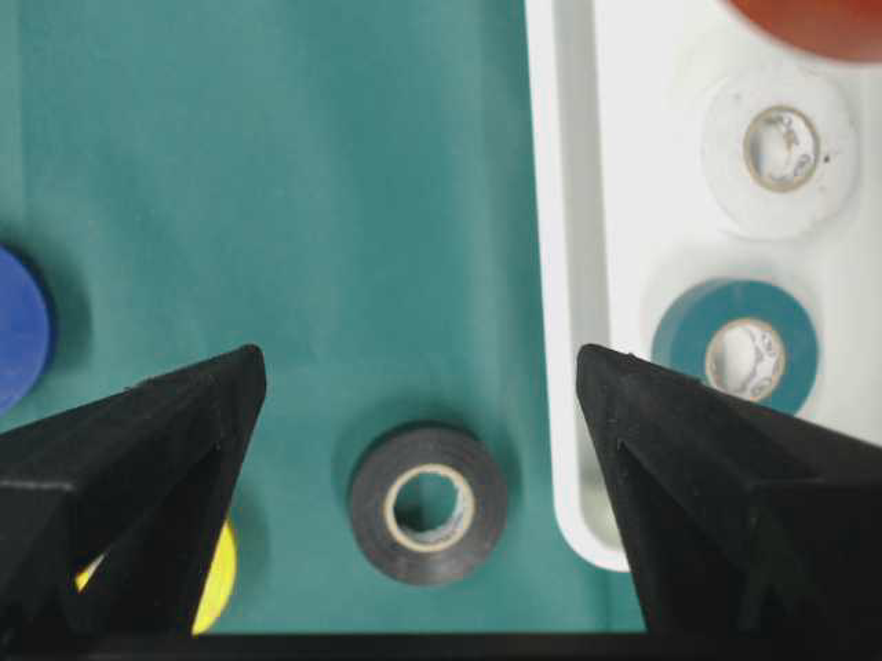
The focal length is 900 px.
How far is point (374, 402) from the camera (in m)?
0.376
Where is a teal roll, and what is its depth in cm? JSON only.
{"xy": [742, 336], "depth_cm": 39.9}
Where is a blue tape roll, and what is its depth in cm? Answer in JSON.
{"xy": [686, 329], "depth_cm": 38.0}
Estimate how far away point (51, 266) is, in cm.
34.7
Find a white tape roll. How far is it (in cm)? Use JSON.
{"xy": [779, 145], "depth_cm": 39.6}
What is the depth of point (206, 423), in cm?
12.9
